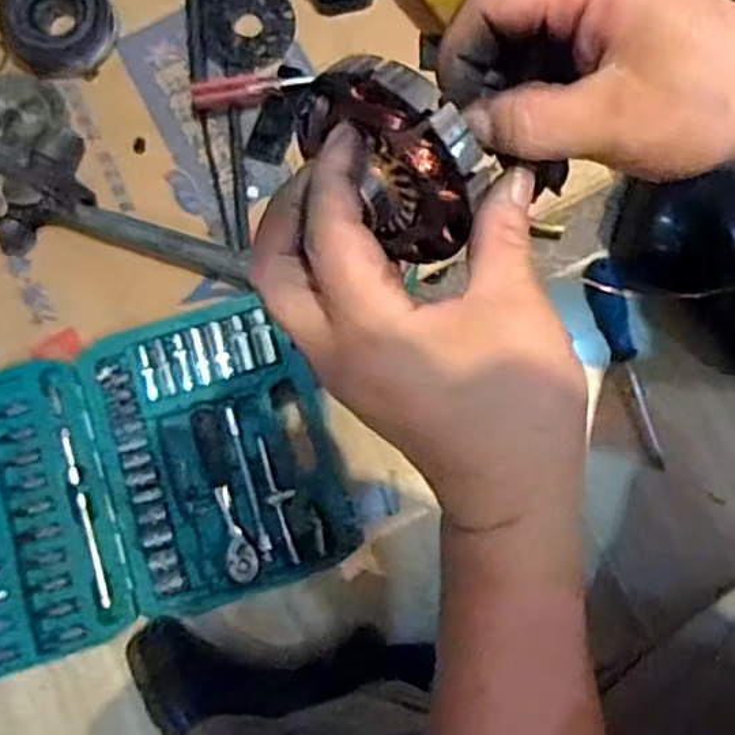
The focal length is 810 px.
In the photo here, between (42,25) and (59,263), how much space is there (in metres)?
0.245

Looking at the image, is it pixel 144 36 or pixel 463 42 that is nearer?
pixel 463 42

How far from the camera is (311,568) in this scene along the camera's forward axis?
73.5cm

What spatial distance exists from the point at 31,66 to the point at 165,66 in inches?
5.17

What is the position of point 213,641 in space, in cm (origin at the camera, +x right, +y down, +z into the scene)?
(-12.9, 23.2, 71.6)

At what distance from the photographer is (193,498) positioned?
0.745 m

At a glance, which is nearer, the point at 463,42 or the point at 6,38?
the point at 463,42

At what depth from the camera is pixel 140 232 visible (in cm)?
75.8

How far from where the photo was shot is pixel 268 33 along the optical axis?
0.801 metres

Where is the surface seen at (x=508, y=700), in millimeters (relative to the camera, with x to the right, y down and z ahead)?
(45, 104, 256)

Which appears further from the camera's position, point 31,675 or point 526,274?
point 31,675

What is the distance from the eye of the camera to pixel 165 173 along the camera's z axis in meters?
0.800

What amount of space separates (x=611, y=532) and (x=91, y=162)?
60.6 centimetres

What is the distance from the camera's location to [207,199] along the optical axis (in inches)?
31.10

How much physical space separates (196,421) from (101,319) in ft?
0.458

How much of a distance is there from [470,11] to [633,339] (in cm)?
54.1

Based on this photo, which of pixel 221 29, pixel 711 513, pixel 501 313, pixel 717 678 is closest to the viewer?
pixel 501 313

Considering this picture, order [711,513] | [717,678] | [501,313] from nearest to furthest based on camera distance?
1. [501,313]
2. [717,678]
3. [711,513]

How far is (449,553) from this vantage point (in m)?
0.271

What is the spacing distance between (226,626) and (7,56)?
1.974ft

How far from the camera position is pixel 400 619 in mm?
719

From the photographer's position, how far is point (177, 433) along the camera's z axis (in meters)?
0.750

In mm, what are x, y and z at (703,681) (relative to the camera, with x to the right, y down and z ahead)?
(150, 140, 357)
